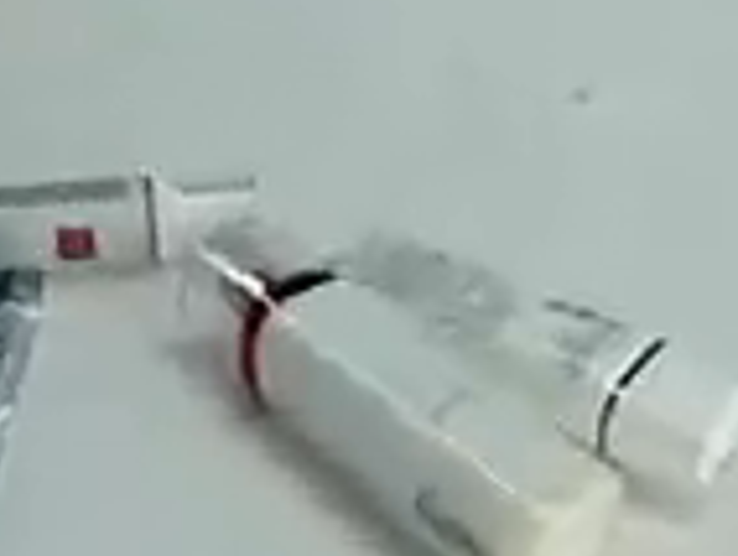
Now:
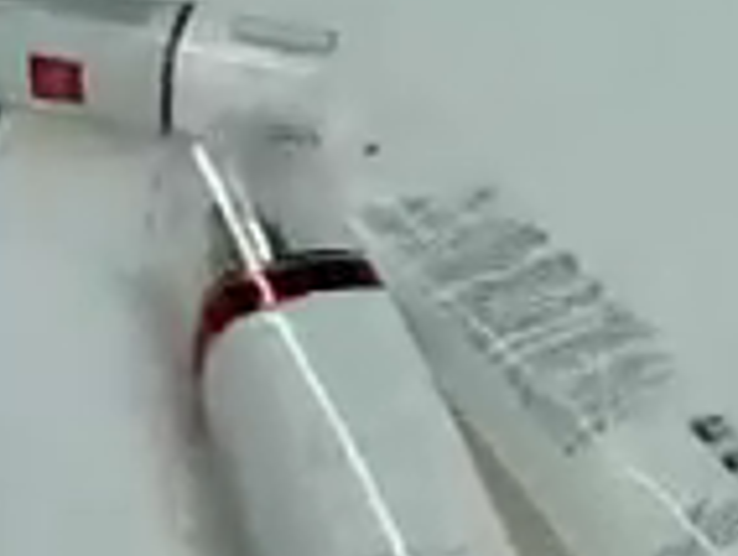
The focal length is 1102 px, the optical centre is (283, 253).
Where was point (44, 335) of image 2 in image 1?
[134, 390]
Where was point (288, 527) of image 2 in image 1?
[348, 406]
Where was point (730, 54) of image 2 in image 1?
[498, 131]
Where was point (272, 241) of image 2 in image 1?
[271, 276]
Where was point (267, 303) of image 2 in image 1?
[286, 302]
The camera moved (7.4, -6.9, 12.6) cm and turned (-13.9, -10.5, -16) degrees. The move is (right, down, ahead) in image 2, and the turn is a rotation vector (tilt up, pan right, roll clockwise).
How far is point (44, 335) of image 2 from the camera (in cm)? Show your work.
Match in image 1: (134, 390)
Lens distortion: small
Corrected for the turn = (134, 390) rotated by (13.9, 10.5, 16) degrees = (341, 106)
Shift in x = 341 - 44 = 297 px
Pixels from centre = 341 - 283 = 58 px
Depth = (focal length * move right - pixels from centre * move ahead) / shift = (1102 * 7.4 - 58 * 12.6) / 297 = (8154.8 - 730.8) / 297 = 7424 / 297 = 25.0 cm
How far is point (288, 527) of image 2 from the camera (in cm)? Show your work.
Match in image 1: (348, 406)
Lens distortion: small
Corrected for the turn = (348, 406) rotated by (13.9, 10.5, 16) degrees = (544, 181)
Shift in y = 181 - 527 = -346 px
Pixels from centre = 181 - 253 = -72 px
Depth = (focal length * move down - pixels from centre * move ahead) / shift = (1102 * (-6.9) - (-72) * 12.6) / (-346) = (-7603.8 - (-907.2)) / (-346) = -6696.6 / (-346) = 19.4 cm
